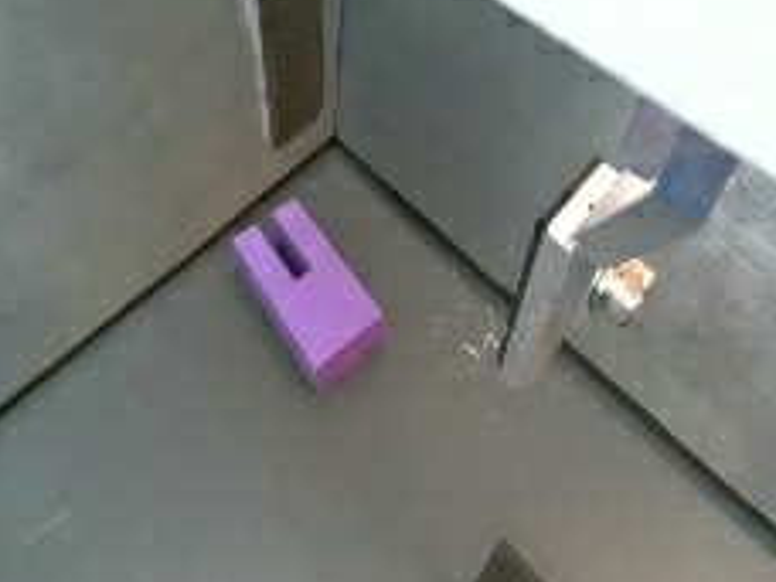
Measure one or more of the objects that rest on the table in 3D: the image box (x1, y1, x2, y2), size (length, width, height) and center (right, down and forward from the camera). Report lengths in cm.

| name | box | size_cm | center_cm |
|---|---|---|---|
| purple block | [231, 201, 385, 391] | [10.1, 5.4, 2.0] | [-5.4, 0.9, 34.9] |

